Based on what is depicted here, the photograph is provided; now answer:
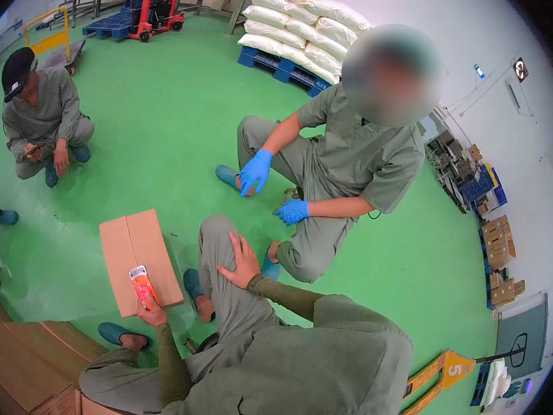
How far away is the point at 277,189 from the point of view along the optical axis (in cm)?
156.2

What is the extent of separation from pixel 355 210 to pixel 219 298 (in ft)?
1.908

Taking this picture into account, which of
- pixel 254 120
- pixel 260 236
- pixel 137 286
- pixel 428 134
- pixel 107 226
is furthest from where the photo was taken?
pixel 428 134

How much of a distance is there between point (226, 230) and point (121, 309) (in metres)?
0.472

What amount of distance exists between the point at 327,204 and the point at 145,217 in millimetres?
690

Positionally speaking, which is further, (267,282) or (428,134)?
(428,134)

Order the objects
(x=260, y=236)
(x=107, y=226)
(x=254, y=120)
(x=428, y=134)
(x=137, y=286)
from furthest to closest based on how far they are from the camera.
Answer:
(x=428, y=134) > (x=260, y=236) > (x=254, y=120) > (x=107, y=226) > (x=137, y=286)

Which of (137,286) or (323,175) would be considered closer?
(137,286)

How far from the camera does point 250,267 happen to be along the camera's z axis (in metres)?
0.592

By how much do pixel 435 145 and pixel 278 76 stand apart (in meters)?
3.193

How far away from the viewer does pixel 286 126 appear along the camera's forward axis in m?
0.805

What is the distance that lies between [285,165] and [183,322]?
2.869 ft

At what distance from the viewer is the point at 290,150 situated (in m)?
0.916

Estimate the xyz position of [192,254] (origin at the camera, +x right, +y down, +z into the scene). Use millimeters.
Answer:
(-415, 234, 977)

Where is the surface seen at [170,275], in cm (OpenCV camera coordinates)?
(-36.2, 23.4, 63.8)

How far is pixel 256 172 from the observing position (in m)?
0.787

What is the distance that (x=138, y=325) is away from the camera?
2.178 ft

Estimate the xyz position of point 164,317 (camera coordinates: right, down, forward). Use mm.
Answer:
(-332, 330, 512)

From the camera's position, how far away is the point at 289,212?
2.884 feet

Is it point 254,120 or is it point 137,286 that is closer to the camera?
point 137,286

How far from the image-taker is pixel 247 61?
1793 mm

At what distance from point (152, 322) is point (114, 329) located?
0.400 metres

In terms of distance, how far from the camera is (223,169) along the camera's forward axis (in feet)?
4.035
